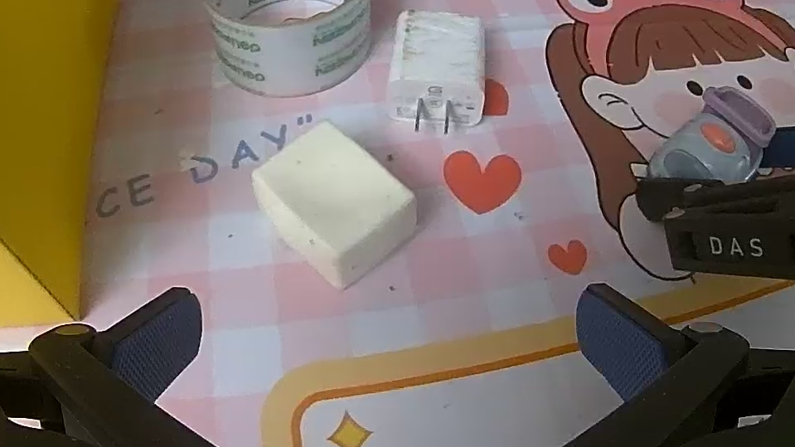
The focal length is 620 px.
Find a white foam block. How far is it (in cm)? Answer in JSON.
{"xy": [337, 201], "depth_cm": 22.3}
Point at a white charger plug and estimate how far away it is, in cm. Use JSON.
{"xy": [438, 69], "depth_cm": 27.1}
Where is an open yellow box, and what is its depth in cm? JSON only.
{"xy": [10, 85], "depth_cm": 18.6}
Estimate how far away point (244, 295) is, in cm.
22.8
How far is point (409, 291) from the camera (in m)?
0.23
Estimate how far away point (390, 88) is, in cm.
27.1
